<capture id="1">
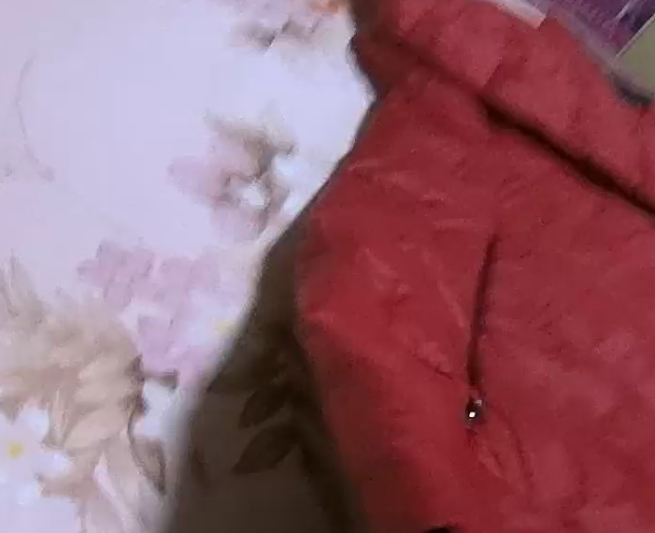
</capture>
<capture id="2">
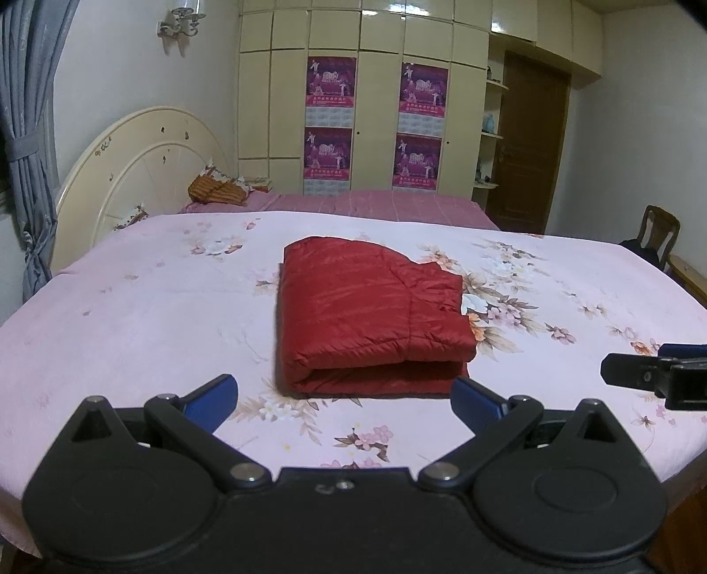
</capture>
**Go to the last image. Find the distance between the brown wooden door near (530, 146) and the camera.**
Its depth is about 253.8 cm.

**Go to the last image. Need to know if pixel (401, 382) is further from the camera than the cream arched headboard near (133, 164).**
No

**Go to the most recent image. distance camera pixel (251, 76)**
The depth is 198.3 cm.

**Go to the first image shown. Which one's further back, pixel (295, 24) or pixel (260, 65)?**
I think pixel (295, 24).

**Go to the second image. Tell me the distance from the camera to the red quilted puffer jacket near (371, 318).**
Approximately 36.9 cm.

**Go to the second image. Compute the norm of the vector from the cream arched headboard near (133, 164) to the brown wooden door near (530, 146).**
roughly 315.4 cm

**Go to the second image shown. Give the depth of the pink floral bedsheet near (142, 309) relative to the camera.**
Roughly 46.0 cm.

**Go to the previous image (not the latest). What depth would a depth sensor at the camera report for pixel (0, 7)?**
Looks like 22.0 cm.

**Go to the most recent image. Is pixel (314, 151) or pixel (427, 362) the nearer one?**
Should be pixel (427, 362).

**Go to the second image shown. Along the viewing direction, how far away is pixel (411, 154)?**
The camera is 232.8 cm from pixel (411, 154).

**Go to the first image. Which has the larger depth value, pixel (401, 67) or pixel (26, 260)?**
My answer is pixel (401, 67).

